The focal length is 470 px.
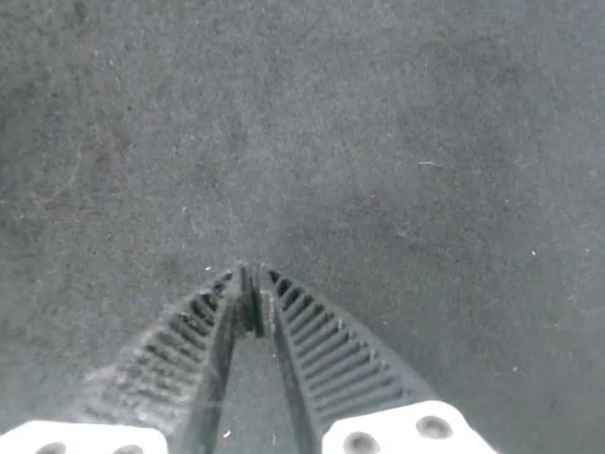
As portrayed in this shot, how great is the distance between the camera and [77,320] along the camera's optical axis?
0.476 feet

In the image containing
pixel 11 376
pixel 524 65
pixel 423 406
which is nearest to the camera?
pixel 423 406

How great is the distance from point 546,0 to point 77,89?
6.63 inches

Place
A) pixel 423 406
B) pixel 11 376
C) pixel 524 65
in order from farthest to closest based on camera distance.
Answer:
1. pixel 524 65
2. pixel 11 376
3. pixel 423 406

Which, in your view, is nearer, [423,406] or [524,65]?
[423,406]

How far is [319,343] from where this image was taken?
101mm

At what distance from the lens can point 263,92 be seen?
6.25 inches

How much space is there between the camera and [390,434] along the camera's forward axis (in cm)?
7.8

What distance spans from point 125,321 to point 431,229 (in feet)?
0.341

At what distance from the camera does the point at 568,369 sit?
0.530 feet

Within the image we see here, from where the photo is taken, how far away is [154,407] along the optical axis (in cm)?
8.2

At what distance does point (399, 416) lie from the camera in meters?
0.081

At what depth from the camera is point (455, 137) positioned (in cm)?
16.5

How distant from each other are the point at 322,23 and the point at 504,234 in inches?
3.78

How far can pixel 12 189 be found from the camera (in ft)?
0.478

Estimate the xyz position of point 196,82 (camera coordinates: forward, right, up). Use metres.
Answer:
(0.156, -0.035, 0.048)

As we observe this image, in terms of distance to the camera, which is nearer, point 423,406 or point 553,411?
point 423,406

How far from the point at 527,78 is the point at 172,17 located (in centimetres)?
12.6

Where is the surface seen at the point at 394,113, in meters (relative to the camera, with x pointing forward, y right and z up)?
(0.163, 0.032, 0.039)

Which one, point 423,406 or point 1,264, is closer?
point 423,406

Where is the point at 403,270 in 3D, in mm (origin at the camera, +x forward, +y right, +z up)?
(159, 34, -15)

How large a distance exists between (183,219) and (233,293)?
4.5 centimetres
